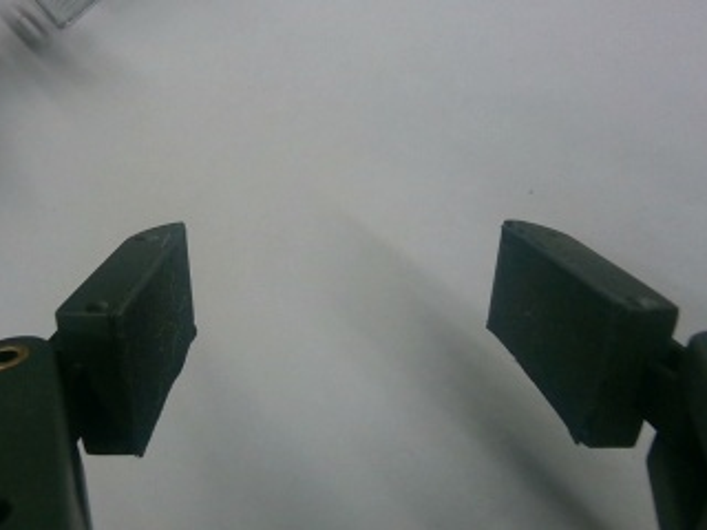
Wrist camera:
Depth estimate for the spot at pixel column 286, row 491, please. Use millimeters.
Close to 130 mm.
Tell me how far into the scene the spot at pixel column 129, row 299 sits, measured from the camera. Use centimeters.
About 7.2 cm from the camera.
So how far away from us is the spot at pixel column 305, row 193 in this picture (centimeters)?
The spot at pixel column 305, row 193 sits about 18.0 cm away.
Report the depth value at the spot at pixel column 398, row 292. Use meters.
Its depth is about 0.150 m.
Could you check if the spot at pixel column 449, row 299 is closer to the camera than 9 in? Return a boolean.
True
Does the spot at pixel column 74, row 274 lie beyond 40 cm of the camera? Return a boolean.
False
